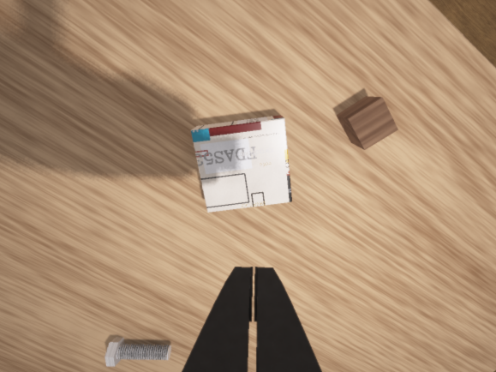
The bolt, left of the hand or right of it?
left
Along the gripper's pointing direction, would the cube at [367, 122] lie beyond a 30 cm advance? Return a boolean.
false
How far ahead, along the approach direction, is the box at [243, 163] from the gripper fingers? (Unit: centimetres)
around 11.6 cm
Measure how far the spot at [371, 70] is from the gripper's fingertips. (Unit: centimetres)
around 20.6 cm
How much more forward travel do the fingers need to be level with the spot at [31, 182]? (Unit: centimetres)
around 14.0 cm
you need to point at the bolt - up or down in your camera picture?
down
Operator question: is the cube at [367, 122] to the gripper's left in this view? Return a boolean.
false
